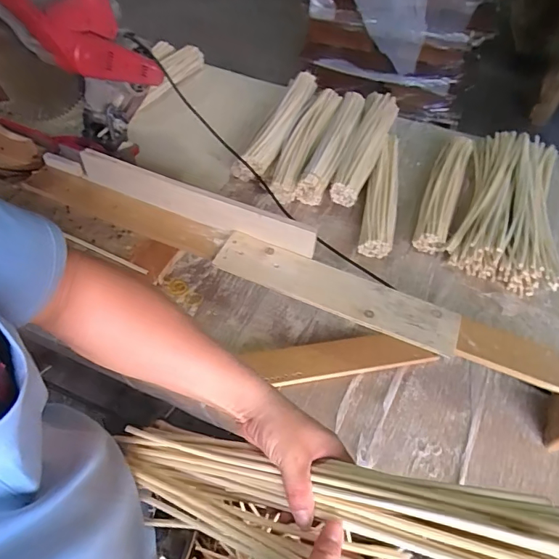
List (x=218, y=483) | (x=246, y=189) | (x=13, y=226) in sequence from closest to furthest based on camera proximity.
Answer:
1. (x=13, y=226)
2. (x=218, y=483)
3. (x=246, y=189)

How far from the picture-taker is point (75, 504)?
0.319m

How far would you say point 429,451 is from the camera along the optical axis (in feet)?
2.091

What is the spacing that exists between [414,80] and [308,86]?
1.407 meters

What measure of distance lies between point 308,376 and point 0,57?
67.9cm

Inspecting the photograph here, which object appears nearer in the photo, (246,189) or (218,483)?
(218,483)

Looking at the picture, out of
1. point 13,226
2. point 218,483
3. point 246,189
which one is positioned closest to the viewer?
point 13,226

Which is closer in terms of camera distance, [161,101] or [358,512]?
[358,512]

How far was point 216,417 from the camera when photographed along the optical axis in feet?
2.243

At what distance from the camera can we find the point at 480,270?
2.757 ft

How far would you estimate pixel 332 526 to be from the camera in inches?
15.09

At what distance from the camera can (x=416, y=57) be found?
82.54 inches

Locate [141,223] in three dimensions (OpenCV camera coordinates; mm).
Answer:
(-224, -90, 707)

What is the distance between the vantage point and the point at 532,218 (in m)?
0.869

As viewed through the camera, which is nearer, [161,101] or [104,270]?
[104,270]

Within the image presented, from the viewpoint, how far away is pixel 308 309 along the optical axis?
77.7 cm

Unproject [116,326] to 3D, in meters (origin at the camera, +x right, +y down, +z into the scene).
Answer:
(-0.151, 0.043, 0.406)

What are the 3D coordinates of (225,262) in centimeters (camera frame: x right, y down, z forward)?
(-8.2, -2.6, 66.7)

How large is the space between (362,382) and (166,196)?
0.440 m

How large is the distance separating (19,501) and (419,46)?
7.846 ft

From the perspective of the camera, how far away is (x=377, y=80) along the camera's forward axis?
231.8 cm

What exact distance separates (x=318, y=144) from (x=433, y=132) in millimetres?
403

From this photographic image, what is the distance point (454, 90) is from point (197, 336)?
7.630ft
